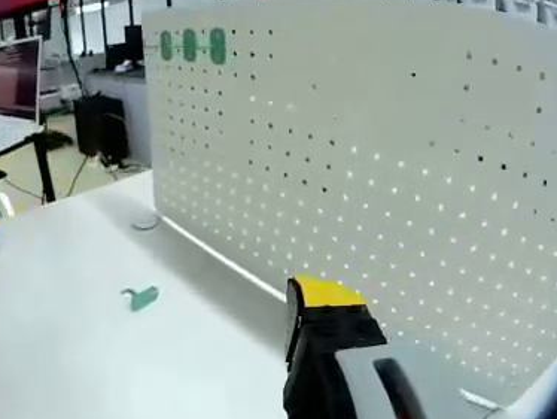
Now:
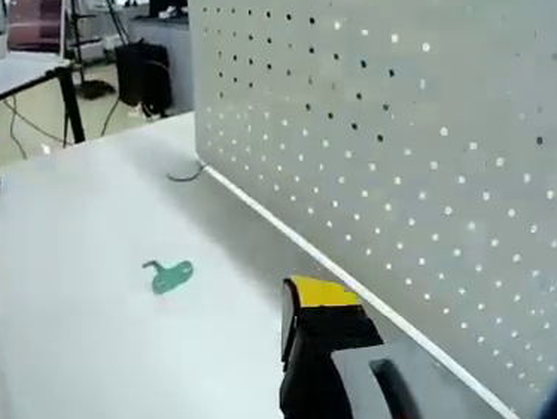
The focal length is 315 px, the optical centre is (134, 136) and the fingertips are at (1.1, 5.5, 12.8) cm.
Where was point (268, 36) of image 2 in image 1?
[207, 125]
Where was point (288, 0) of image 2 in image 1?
[220, 101]
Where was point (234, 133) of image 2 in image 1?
[183, 192]
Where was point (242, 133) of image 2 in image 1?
[189, 192]
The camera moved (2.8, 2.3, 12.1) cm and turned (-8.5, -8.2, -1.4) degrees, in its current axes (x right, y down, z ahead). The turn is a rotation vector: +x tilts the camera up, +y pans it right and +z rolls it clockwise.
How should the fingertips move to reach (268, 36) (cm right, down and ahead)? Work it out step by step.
In image 1: (207, 125)
Lens distortion: too large to triangulate
Estimated depth ≈ 27.0 cm
Right of the camera ≈ 12.8 cm
Down from the camera ≈ -9.5 cm
From the fingertips = (right, down, depth) - fingertips = (12.8, -9.5, 27.0) - (1.1, 5.5, 12.8) = (11.7, -15.0, 14.2) cm
Between the fingers? no
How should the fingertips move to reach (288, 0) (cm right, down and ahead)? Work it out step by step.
In image 1: (220, 101)
Lens distortion: too large to triangulate
Estimated depth ≈ 23.3 cm
Right of the camera ≈ 13.4 cm
Down from the camera ≈ -11.8 cm
From the fingertips = (right, down, depth) - fingertips = (13.4, -11.8, 23.3) - (1.1, 5.5, 12.8) = (12.3, -17.3, 10.5) cm
Between the fingers? no
